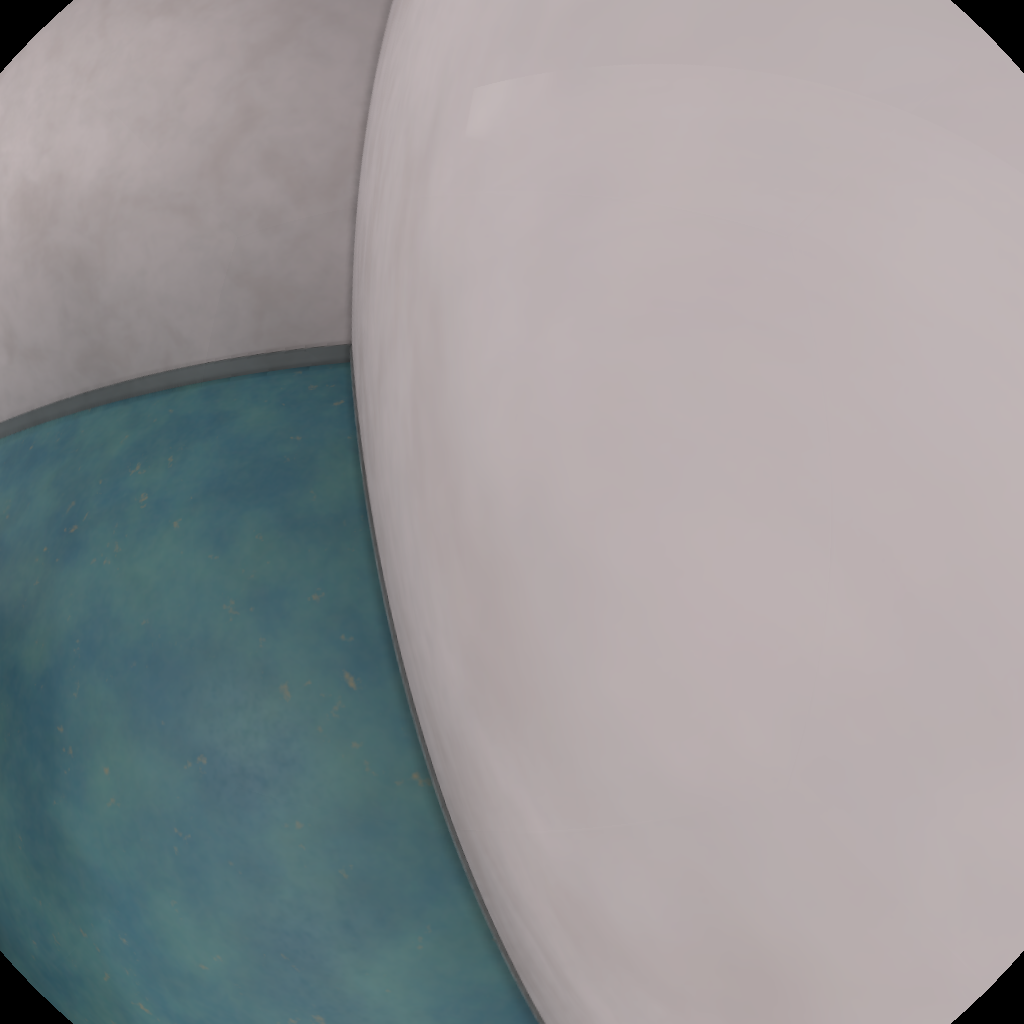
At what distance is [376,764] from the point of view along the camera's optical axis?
0.987 m

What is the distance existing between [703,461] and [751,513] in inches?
0.59

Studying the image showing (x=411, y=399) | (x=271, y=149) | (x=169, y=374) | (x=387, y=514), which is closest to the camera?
(x=411, y=399)

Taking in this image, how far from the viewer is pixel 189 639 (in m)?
1.029

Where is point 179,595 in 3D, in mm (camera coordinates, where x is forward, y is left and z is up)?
(1103, 1202, -302)

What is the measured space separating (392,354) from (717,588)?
47.9 cm

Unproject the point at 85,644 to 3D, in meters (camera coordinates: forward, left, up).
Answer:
(0.843, 1.576, -0.490)

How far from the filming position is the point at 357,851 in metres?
0.803

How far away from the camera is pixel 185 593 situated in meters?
1.116

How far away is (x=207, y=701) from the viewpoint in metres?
0.934

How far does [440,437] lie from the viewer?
27.2 cm

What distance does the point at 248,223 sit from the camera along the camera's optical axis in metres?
1.263

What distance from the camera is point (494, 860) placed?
1.255ft

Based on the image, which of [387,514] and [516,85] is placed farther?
[387,514]

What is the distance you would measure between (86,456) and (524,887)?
254.6 centimetres

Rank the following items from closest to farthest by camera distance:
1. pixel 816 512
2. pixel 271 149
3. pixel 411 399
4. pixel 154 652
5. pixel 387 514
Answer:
pixel 816 512, pixel 411 399, pixel 387 514, pixel 154 652, pixel 271 149

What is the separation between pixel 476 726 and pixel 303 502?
144.1 cm

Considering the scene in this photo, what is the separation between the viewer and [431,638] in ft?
1.485

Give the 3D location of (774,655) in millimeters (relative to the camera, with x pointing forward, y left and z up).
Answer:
(61, -49, -27)

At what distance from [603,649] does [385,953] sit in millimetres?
1342

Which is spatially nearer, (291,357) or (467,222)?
(467,222)

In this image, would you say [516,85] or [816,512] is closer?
[816,512]

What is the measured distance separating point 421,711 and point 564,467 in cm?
88.8
